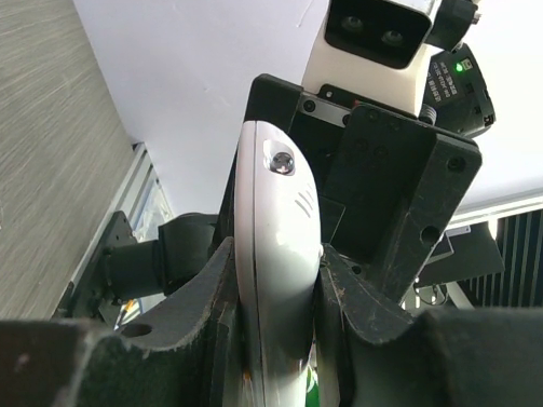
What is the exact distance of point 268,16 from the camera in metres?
0.641

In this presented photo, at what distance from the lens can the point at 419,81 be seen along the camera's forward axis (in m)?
0.195

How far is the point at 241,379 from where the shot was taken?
118 mm

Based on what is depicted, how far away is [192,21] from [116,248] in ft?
1.178

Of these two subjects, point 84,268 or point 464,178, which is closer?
point 464,178

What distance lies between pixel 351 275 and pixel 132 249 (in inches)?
16.62

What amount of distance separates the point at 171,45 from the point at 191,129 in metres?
0.142

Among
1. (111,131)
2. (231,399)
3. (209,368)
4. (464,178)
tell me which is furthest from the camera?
(111,131)

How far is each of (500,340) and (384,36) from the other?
0.170 meters

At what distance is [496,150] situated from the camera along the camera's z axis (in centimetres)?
81.2

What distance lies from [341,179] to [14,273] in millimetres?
290

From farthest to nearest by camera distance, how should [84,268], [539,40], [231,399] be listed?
[539,40] > [84,268] > [231,399]

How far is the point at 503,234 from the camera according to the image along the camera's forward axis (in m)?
3.513

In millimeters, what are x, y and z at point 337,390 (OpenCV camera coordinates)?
(12, 33, 75)

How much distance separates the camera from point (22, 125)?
0.403m

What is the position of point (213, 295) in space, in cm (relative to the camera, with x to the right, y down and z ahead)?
(-1.3, 2.0, 9.5)

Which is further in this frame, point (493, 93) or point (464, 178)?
point (493, 93)

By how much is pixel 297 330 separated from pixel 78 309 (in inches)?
14.80

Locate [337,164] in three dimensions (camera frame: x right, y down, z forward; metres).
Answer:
(0.031, -0.018, 0.197)

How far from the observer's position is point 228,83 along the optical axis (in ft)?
2.278

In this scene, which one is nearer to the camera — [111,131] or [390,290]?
[390,290]

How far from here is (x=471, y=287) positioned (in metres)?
3.789

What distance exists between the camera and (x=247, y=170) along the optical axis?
98 mm
